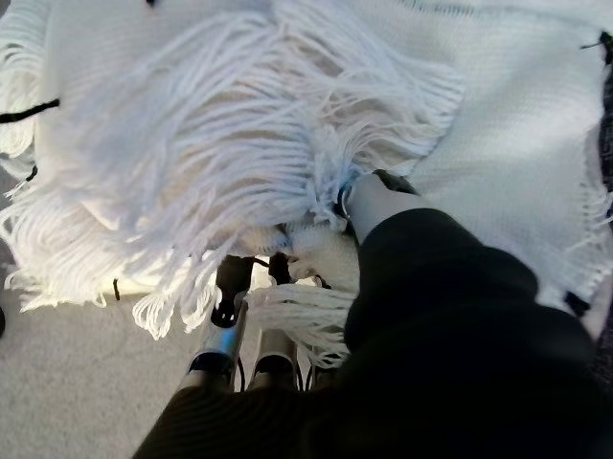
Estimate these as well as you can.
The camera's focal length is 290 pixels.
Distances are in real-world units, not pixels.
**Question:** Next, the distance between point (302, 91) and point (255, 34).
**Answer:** Just about 0.9in.

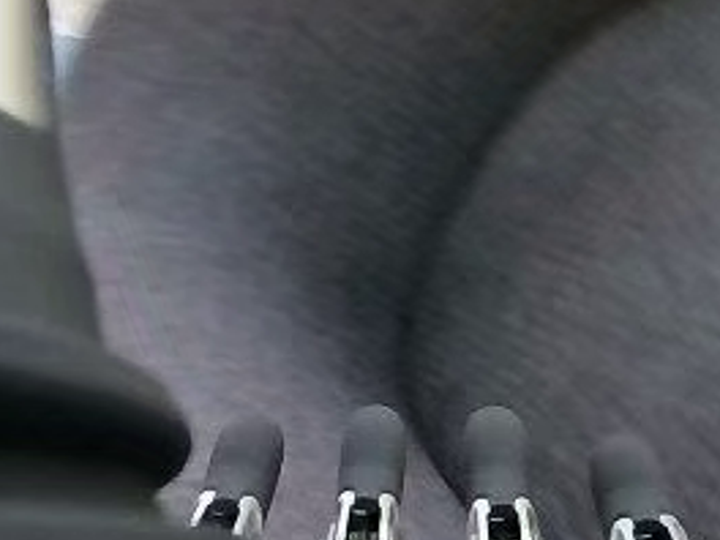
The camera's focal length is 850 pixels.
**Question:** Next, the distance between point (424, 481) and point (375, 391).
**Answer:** Just about 4.8in.

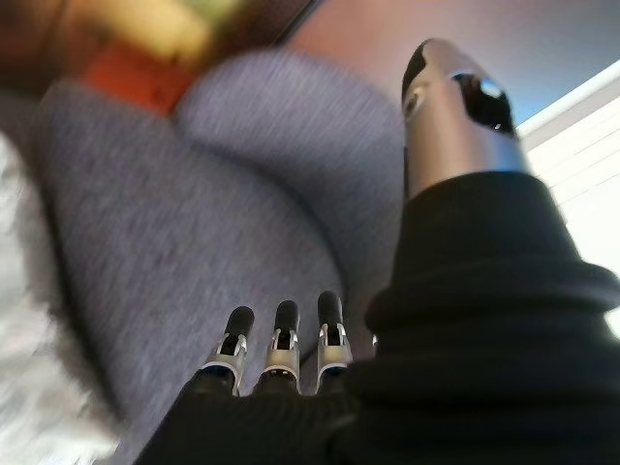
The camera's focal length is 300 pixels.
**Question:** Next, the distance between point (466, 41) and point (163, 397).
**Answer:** Just about 40.4in.

